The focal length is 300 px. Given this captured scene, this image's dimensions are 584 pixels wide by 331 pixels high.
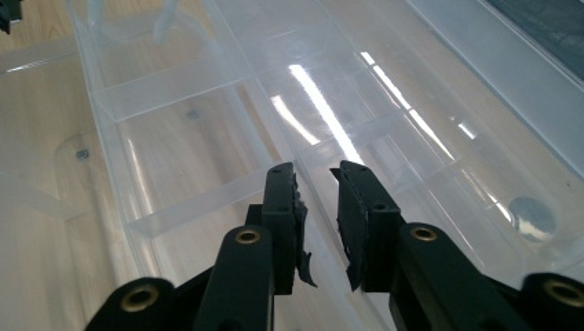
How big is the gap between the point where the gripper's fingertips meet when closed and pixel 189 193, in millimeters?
217

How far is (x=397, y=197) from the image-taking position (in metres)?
0.310

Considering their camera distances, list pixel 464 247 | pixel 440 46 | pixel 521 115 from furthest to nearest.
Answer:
pixel 440 46 > pixel 521 115 > pixel 464 247

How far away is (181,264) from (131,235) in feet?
0.184

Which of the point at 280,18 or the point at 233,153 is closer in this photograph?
the point at 233,153

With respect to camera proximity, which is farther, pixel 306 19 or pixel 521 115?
pixel 306 19

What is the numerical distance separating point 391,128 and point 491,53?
209 mm

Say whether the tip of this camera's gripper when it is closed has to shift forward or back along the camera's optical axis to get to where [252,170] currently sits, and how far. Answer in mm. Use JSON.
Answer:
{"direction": "forward", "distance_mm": 202}

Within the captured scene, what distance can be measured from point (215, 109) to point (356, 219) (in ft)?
0.974

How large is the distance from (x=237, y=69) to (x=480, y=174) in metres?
0.310

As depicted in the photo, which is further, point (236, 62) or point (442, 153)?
point (236, 62)

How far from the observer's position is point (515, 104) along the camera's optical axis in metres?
0.376

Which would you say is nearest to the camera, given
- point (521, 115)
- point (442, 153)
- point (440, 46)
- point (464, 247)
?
point (464, 247)

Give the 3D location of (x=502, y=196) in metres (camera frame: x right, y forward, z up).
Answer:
(0.226, 0.319, -0.033)

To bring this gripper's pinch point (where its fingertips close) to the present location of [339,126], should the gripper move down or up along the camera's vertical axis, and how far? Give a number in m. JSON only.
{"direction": "up", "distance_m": 0.052}

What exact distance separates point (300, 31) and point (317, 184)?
0.768ft

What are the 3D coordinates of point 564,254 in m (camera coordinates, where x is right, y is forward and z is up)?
(0.269, 0.294, -0.088)

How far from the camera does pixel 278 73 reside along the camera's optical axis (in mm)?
379

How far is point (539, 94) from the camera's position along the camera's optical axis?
38.6 centimetres

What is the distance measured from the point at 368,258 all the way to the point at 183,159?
275 millimetres

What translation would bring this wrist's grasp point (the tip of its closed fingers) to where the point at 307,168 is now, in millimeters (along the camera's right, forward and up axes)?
(9, 207, 3)

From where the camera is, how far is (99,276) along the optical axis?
260mm

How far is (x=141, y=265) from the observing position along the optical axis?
0.265 meters

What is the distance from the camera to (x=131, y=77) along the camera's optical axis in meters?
0.362

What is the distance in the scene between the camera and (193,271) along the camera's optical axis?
0.265 meters

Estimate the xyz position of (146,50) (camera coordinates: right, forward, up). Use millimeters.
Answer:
(-188, 386, 149)

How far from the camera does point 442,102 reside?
0.371 meters
